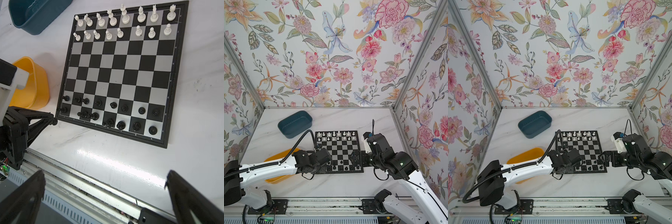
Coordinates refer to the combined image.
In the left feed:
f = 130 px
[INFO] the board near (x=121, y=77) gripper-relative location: 4.6cm right, then 0.3cm up, then 25.8cm forward
